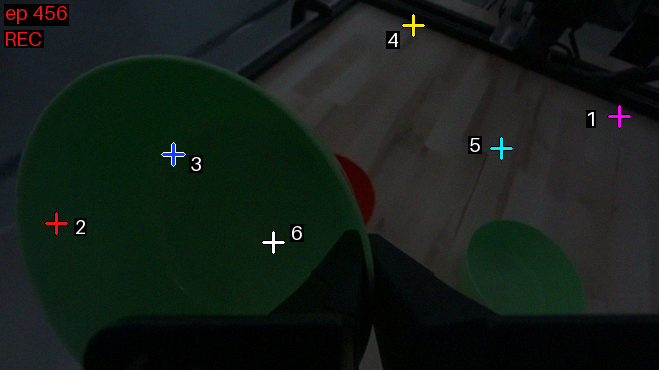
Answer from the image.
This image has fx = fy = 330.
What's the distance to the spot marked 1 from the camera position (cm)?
60.1 centimetres
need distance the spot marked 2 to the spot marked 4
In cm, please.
74.0 centimetres
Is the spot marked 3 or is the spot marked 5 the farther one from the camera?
the spot marked 5
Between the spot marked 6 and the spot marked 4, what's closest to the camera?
the spot marked 6
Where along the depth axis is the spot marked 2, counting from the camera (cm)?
12.5 centimetres
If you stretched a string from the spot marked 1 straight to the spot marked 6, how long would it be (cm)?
73.0 centimetres
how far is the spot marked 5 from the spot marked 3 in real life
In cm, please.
49.0 centimetres
